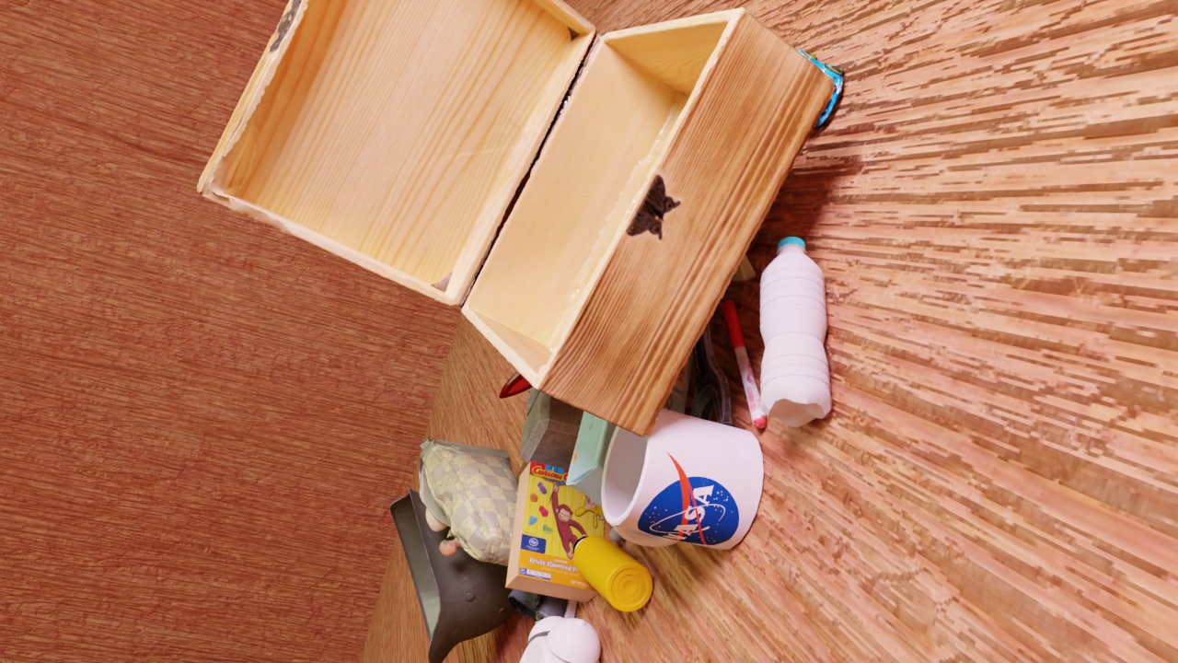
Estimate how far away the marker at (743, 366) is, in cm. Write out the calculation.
Opposite edges: (727, 300), (762, 431)
Actual span across the view ≈ 10.7 cm
Apparent span = √((762 - 727)² + (431 - 300)²) = 136 px
Focal length ≈ 840 px
Distance = focal length × actual span / apparent span = 840 × 10.7 / 136 = 66.1 cm
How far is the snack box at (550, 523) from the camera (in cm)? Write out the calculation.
Opposite edges: (559, 469), (539, 594)
Actual span across the view ≈ 13.5 cm
Apparent span = √((559 - 539)² + (594 - 469)²) = 127 px
Distance = focal length × actual span / apparent span = 840 × 13.5 / 127 = 89.3 cm
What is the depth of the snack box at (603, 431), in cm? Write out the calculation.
Opposite edges: (689, 362), (574, 488)
Actual span across the view ≈ 14.9 cm
Apparent span = √((689 - 574)² + (488 - 362)²) = 171 px
Distance = focal length × actual span / apparent span = 840 × 14.9 / 171 = 73.2 cm
